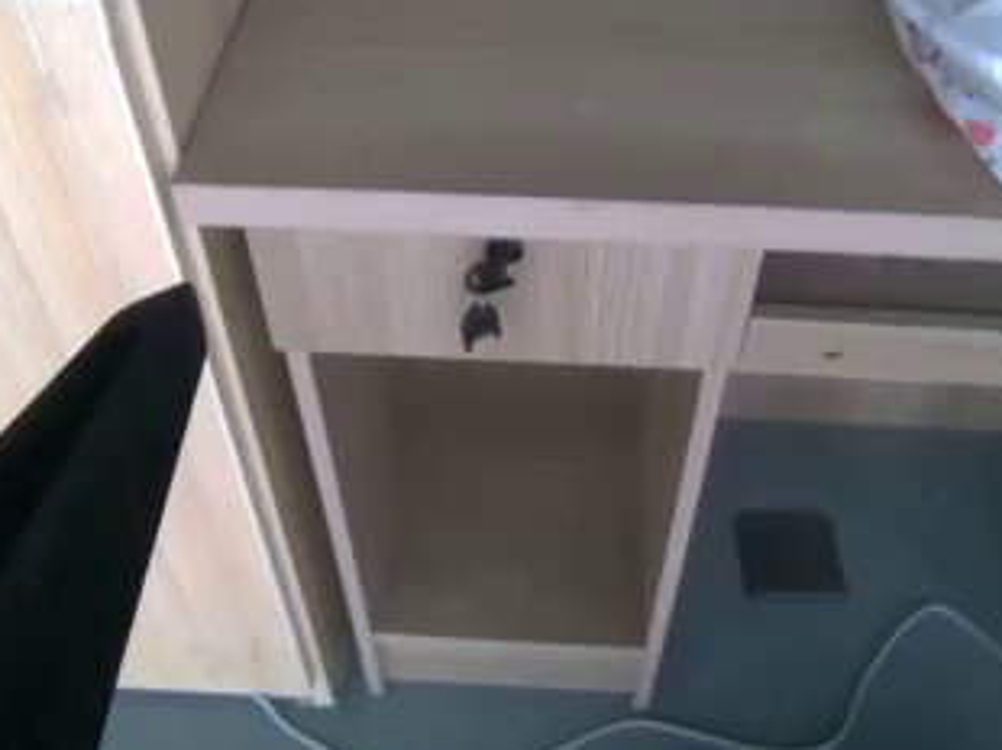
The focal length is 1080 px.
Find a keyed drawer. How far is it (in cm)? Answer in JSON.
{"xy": [541, 302], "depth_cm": 60.3}
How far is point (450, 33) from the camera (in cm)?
62.8
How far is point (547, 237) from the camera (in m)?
0.55
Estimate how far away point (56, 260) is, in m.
0.58
